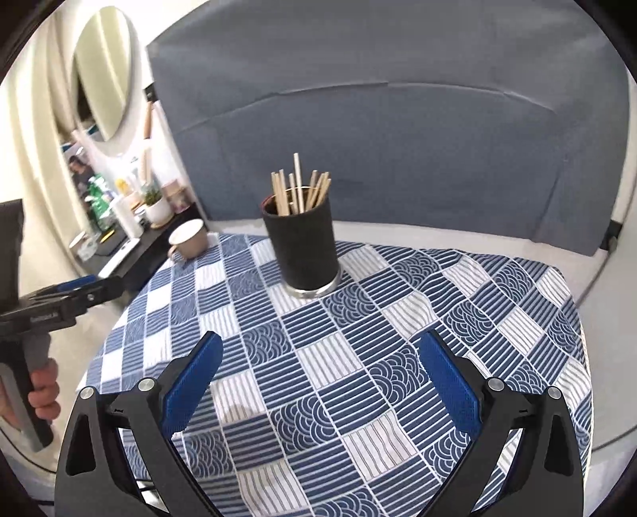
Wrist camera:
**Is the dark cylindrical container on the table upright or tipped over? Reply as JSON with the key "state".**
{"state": "upright"}

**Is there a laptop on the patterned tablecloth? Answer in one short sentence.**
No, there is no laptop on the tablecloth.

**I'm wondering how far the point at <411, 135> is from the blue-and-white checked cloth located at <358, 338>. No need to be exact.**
Approximately 0.36 meters

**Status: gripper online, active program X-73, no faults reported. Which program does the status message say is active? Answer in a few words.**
X-73

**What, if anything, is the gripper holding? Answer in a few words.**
Nothing

